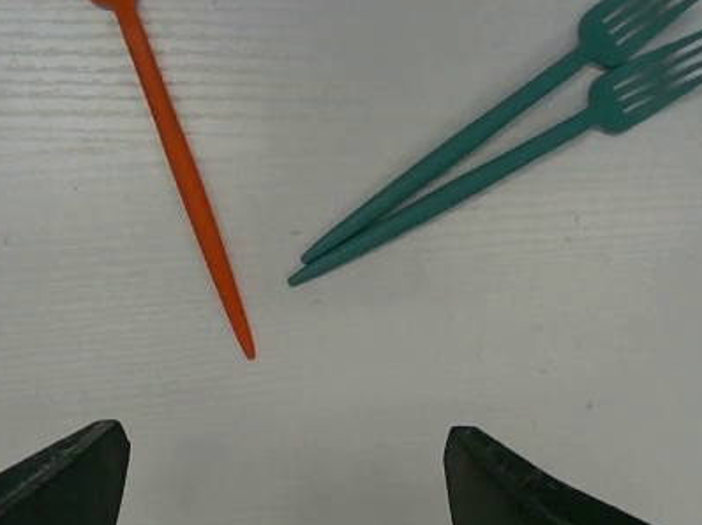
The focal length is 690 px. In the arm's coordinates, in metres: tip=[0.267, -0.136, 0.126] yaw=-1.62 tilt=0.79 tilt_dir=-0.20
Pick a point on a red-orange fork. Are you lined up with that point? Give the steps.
Red-orange fork: pixel (161, 120)
Where the gripper would land, going straight down: (251, 375)
Error right in the image ≈ -0.031 m
Error up in the image ≈ 0.090 m
Image right, in the arm's axes = (cos(yaw), sin(yaw)) = (cos(-1.62), sin(-1.62)) = (-0.049, -0.999)
Image up, in the arm's axes = (-sin(yaw), cos(yaw)) = (0.999, -0.049)
Move = error right × image right + error up × image up = -0.031 × (-0.049, -0.999) + 0.090 × (0.999, -0.049) = (0.091, 0.027) m
Goal = tip + move = (0.267, -0.136) + (0.091, 0.027) = (0.358, -0.109) m
Distance to move = √(0.091² + 0.027²) = 0.095 m
Lined up (within 0.02 m)? 0.095 ≥ 0.02, so no
